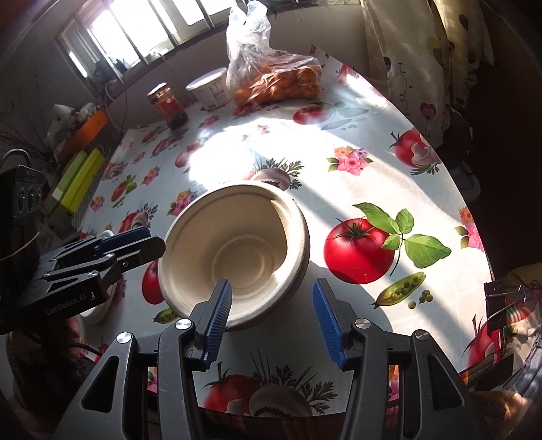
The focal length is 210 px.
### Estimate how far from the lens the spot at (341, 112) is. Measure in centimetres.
29.9

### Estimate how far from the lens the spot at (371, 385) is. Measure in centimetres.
4.4

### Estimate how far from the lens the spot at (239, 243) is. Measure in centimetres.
20.2

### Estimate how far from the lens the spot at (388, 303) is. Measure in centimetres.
15.1

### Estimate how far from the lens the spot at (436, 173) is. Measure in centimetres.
18.3

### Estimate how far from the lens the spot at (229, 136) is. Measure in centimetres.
36.1

